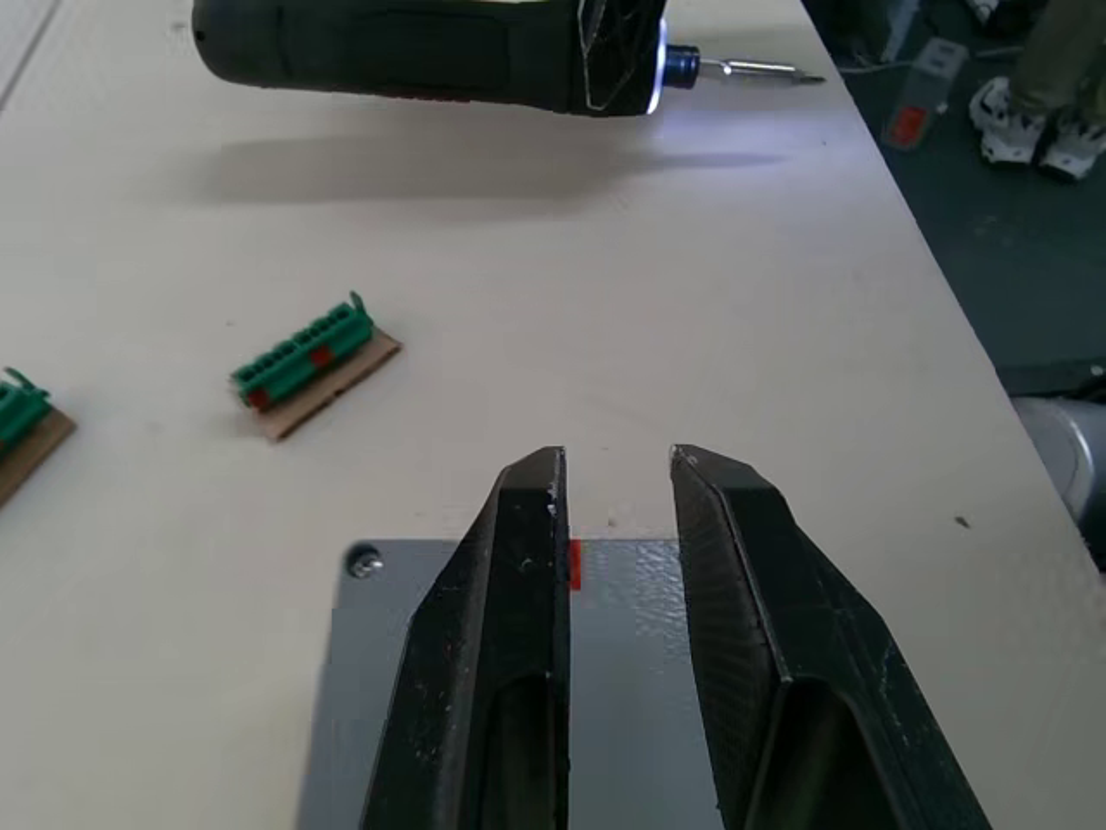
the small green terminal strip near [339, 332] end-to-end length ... 46 mm
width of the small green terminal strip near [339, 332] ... 14 mm
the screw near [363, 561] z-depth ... 135 mm
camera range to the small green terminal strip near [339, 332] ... 215 mm
